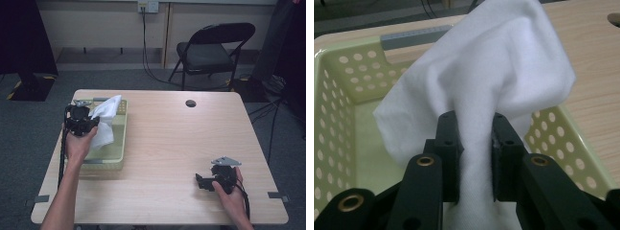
Query: How far away from the viewer does the white cloth @ (487, 72) sit?
Result: Somewhere near 102 millimetres.
Query: i need the depth for the point at (419, 117)
Result: Roughly 138 millimetres.
Query: How far does the pale green basket @ (329, 109) lie from the point of view of this shot?
Result: It's 190 millimetres away.
Query: Work out how far the point at (574, 132) is from the camera's viewpoint.
Result: The depth is 172 millimetres.
Query: does the point at (521, 105) exceed 200 millimetres in distance from the camera
Write 1 for yes and 0 for no.
Result: 0
Query: What depth does the camera see the point at (469, 194) at?
Result: 79 millimetres or so.
Query: Hey, which is nearer the camera, the point at (330, 135) or the point at (354, 77)?
Result: The point at (330, 135) is nearer the lens.
